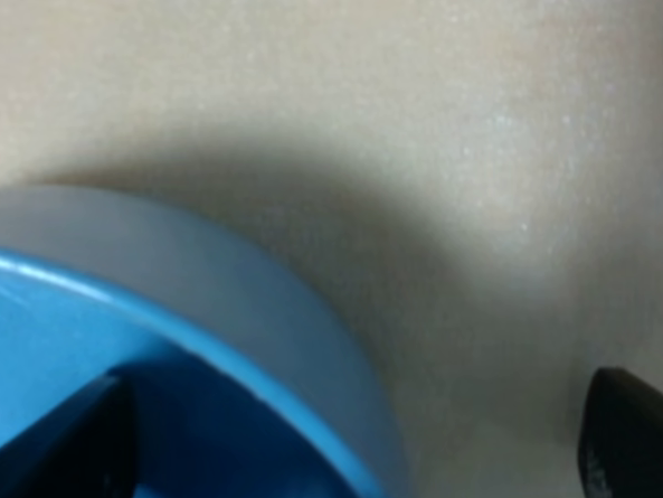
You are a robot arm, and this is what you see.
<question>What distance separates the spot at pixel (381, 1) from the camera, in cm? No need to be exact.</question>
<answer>10 centimeters</answer>
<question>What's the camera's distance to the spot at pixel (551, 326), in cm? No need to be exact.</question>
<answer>11 centimeters</answer>
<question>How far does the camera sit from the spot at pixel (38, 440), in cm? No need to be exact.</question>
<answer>9 centimeters</answer>
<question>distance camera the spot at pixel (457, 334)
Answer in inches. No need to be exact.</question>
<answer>4 inches</answer>
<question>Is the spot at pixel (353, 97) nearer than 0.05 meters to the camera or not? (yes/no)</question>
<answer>No</answer>
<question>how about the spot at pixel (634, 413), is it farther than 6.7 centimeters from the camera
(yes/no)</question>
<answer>Yes</answer>
